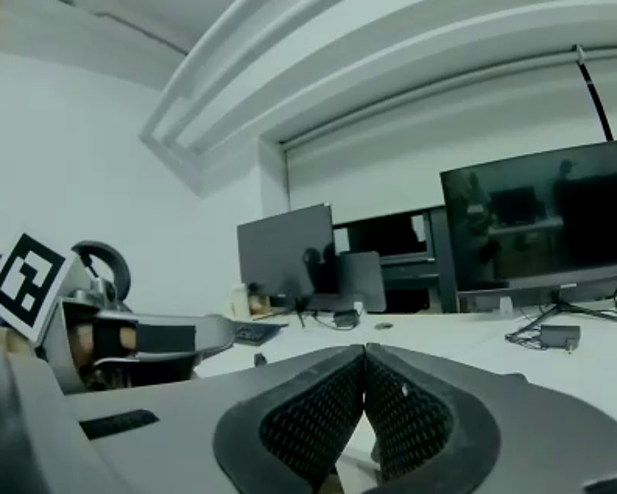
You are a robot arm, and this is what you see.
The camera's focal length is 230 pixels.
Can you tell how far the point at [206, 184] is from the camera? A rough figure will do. 1834 mm
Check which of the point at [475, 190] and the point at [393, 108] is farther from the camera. The point at [393, 108]
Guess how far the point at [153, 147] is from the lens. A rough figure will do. 1659 mm
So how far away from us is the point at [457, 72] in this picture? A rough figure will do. 750 mm
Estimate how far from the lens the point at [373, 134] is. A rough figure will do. 1094 mm
